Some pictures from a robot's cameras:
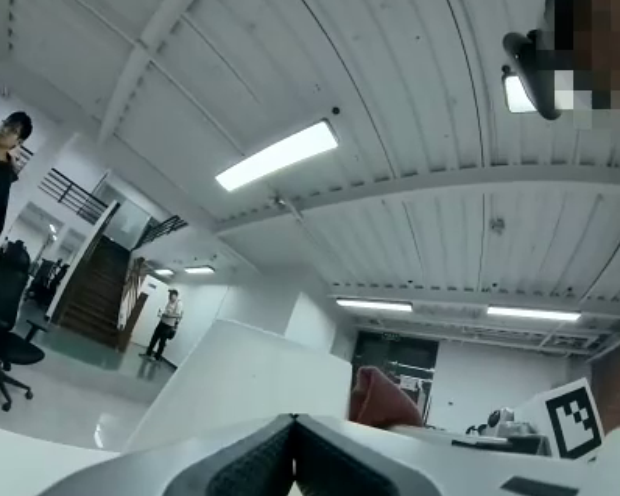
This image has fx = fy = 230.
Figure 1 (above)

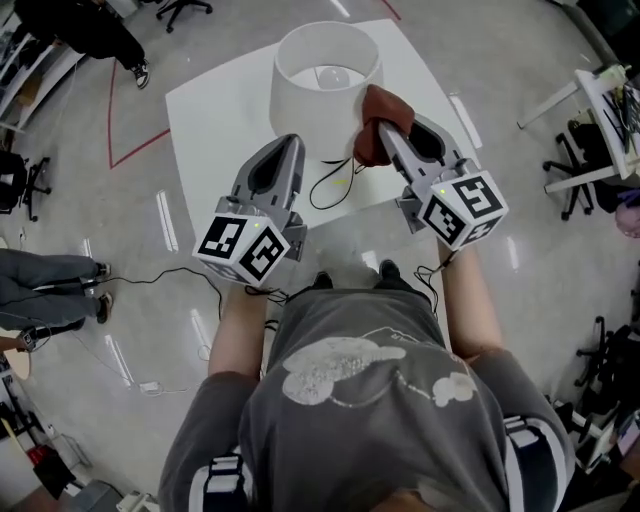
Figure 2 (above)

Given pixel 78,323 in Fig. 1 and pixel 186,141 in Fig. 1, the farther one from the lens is pixel 78,323 in Fig. 1.
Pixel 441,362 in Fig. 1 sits 12.8 feet from the camera.
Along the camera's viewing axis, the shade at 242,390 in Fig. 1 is 0.4 feet out.
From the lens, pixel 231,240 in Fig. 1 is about 12.9 feet away.
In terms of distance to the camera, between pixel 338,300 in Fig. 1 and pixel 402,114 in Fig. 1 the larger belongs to pixel 338,300 in Fig. 1.
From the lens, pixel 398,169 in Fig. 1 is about 6.6 feet away.
